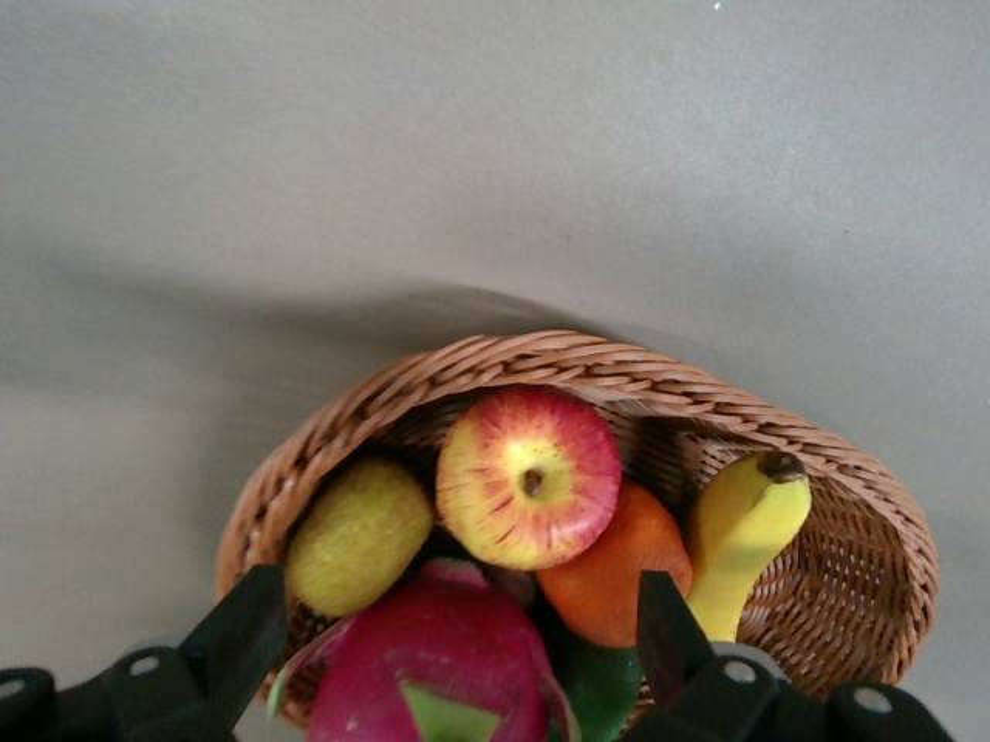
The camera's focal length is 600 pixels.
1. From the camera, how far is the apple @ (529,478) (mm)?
214 mm.
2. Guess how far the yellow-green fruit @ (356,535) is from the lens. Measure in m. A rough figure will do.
0.22 m.
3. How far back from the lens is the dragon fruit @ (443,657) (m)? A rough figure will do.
0.22 m.
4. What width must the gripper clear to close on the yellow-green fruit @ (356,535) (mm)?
43 mm.
